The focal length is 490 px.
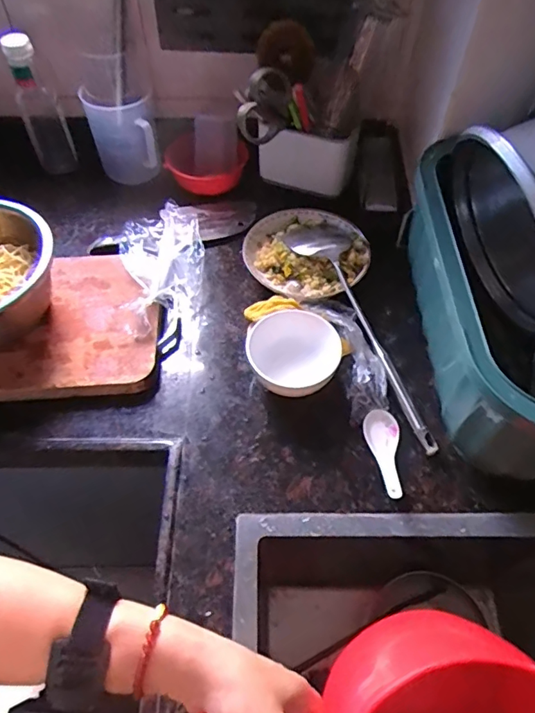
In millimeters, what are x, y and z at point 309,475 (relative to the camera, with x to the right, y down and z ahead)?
(47, 134, 554)

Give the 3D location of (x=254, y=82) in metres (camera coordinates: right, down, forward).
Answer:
(-0.016, -0.352, 0.632)

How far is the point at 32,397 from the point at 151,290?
0.203m

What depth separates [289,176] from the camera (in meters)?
0.803

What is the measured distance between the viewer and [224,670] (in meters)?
0.309

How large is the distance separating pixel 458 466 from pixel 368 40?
0.560 m

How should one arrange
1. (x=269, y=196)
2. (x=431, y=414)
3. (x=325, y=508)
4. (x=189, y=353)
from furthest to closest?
(x=269, y=196)
(x=189, y=353)
(x=431, y=414)
(x=325, y=508)

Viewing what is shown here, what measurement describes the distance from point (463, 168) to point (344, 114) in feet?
0.657

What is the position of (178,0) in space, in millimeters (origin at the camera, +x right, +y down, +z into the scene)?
(-128, -513, 709)

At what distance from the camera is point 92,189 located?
0.865 meters

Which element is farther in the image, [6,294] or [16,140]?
[16,140]

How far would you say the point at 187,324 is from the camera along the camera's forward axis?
2.233 ft

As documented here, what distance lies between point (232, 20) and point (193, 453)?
701mm

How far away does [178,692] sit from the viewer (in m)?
0.316

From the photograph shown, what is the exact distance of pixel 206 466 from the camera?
22.11 inches

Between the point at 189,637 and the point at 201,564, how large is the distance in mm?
183

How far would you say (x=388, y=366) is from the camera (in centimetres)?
60.7

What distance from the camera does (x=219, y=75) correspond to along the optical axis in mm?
887

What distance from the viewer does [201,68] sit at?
843mm

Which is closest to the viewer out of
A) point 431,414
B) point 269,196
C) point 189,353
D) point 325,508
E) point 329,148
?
point 325,508

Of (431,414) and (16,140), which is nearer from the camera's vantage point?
(431,414)

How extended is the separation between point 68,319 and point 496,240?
22.65 inches

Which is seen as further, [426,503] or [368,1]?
[368,1]
